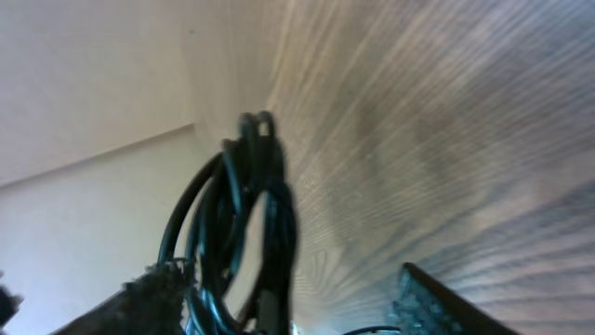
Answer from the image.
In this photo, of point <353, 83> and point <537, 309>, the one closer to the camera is point <537, 309>.
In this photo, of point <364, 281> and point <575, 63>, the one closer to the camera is point <575, 63>.
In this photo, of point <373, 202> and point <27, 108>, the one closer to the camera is point <373, 202>.
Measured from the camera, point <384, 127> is 0.171 meters away.
